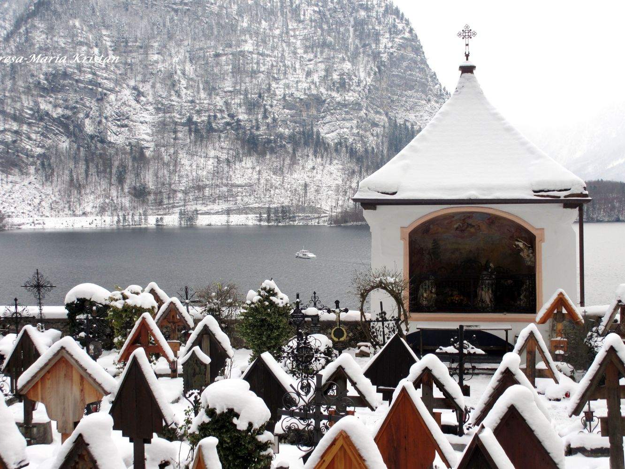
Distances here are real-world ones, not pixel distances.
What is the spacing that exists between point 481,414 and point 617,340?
163 cm

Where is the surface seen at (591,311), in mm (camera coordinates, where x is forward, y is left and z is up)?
(14094, -6951, -1928)

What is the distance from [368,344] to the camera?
13495mm

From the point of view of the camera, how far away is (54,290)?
162 ft

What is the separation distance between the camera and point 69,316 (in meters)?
14.3

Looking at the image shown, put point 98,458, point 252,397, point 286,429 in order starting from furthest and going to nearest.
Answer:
point 286,429 → point 252,397 → point 98,458

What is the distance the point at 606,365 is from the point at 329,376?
9.50ft

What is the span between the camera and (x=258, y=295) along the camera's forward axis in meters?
12.8

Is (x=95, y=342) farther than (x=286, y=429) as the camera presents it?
Yes

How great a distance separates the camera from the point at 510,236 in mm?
14296

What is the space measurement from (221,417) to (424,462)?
1809 millimetres

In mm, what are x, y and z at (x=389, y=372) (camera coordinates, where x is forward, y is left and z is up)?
(7422, -1004, -1806)

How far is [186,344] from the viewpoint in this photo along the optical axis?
9.12 m

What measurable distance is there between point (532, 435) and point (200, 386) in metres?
5.91

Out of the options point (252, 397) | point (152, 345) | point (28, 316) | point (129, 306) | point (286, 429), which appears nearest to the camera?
point (252, 397)

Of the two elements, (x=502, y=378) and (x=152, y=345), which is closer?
(x=502, y=378)

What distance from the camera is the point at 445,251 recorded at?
48.0 ft

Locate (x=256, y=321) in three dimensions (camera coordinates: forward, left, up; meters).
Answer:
(12.52, 1.23, -1.92)

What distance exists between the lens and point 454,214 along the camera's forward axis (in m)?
14.3

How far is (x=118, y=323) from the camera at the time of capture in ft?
42.3

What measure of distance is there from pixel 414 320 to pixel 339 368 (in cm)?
809

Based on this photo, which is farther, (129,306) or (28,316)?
(28,316)

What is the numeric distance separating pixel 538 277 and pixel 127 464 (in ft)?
34.7
